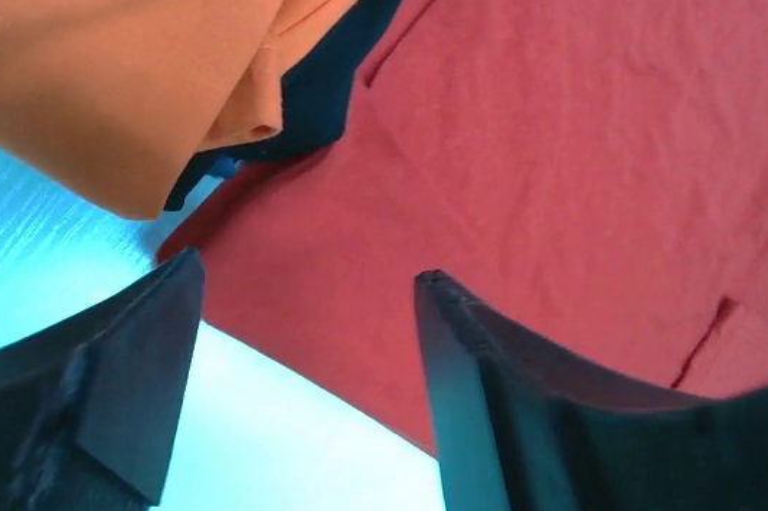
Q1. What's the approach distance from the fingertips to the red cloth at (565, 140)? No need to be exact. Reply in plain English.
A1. To be level with the red cloth, the gripper must still advance 12cm.

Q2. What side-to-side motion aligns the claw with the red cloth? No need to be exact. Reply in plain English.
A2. Taken left-right from the claw, the red cloth is located 12cm right.

